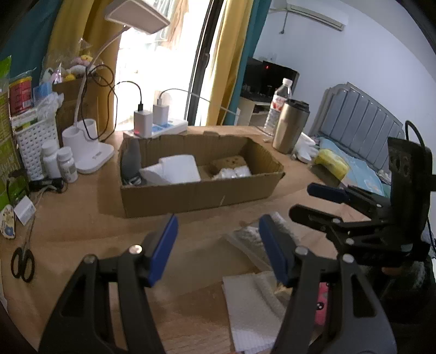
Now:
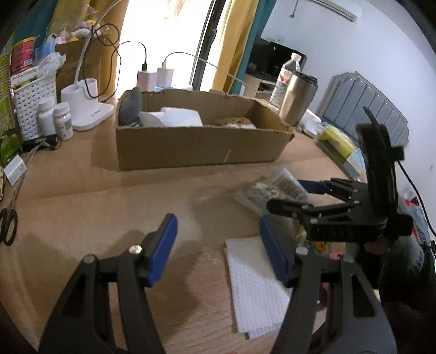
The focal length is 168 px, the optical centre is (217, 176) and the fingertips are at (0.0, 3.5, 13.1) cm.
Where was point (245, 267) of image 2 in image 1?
[240, 300]
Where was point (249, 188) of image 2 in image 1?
[240, 231]
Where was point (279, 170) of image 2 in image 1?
[271, 211]
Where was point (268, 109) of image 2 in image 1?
[260, 146]
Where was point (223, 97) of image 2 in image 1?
[216, 138]
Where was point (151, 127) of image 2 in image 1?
[152, 186]
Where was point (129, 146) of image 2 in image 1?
[134, 201]
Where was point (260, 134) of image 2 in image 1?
[252, 179]
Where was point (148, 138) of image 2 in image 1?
[150, 194]
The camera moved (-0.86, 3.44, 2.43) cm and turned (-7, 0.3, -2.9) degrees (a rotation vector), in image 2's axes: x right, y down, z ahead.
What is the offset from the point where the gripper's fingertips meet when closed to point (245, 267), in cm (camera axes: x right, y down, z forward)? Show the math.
Same point in image 1: (240, 300)
Lens distortion: noticeable, but triangulation still works here
Corrected for the turn = (240, 300) rotated by (7, -0.3, 2.9) degrees = (232, 272)
Parallax in x = 232 - 245 = -13 px
Pixels from centre = 232 - 217 = 15 px
Depth = (focal length * move right - pixels from centre * move ahead) / parallax = (168 * (-0.86) - 15 * 2.43) / (-13) = (-144.48 - 36.45) / (-13) = -180.93 / (-13) = 13.9 cm
Right of the camera: about 2.7 cm
Down from the camera: about 8.6 cm
Offset = (right, down, depth) - fingertips = (2.7, 8.6, 13.9) - (0.0, 3.5, 13.1) = (2.7, 5.1, 0.8) cm
Is that point where the fingertips would close? no
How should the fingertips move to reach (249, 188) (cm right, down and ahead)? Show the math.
Same point in image 1: (240, 231)
Lens distortion: too large to triangulate
Estimated depth: about 20.4 cm
Right of the camera = (x - centre x) * depth / focal length = (249 - 217) * 20.4 / 168 = 3.9 cm
Down from the camera = (y - centre y) * depth / focal length = (188 - 176) * 20.4 / 168 = 1.5 cm
Offset = (right, down, depth) - fingertips = (3.9, 1.5, 20.4) - (0.0, 3.5, 13.1) = (3.9, -2.0, 7.3) cm
Is that point where the fingertips would close? no
